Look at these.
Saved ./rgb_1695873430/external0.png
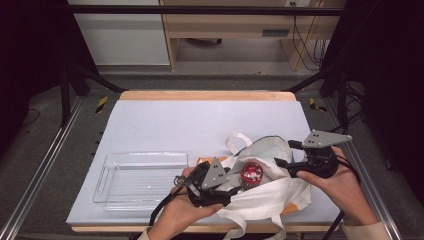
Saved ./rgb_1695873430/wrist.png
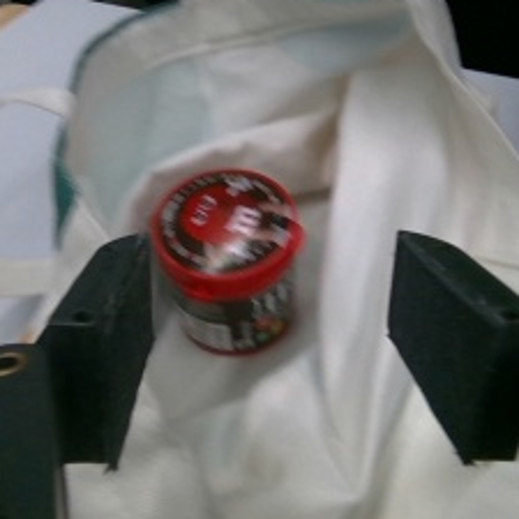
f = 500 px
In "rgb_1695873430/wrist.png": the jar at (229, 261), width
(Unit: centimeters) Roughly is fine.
6
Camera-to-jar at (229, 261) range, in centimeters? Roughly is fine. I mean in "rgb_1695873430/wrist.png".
21
